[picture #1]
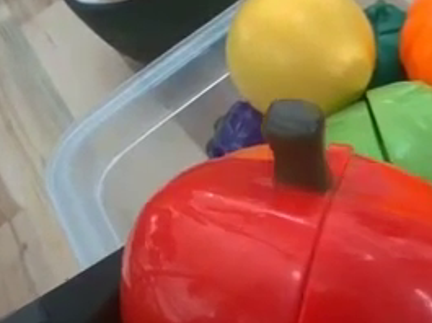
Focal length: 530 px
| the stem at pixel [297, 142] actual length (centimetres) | 1.1 |
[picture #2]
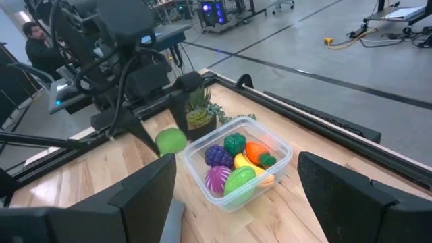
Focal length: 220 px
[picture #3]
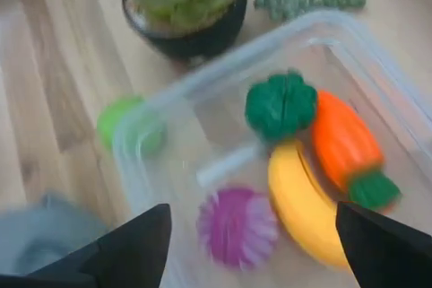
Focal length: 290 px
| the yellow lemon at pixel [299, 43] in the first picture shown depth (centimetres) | 14.8 |
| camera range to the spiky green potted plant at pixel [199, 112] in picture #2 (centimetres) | 54.2 |
